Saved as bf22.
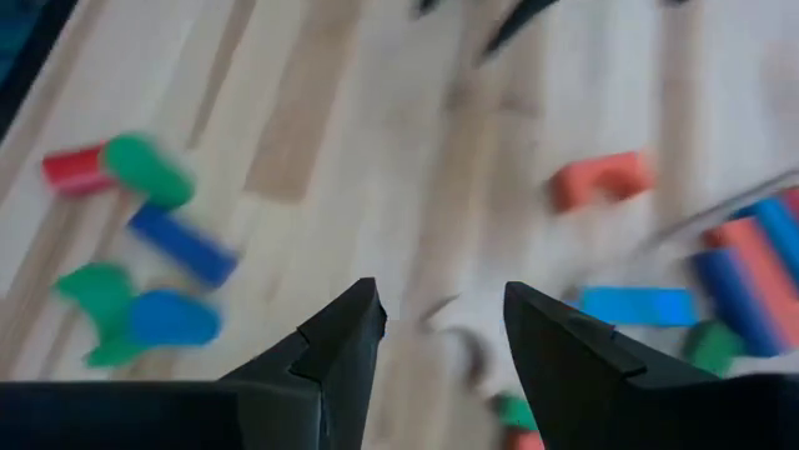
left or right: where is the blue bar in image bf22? Left
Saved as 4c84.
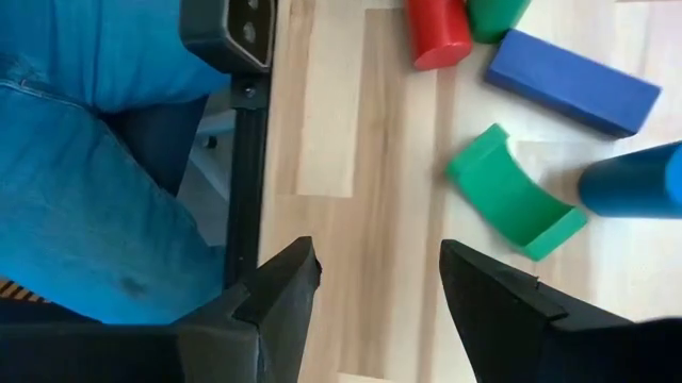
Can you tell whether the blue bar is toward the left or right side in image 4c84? Right
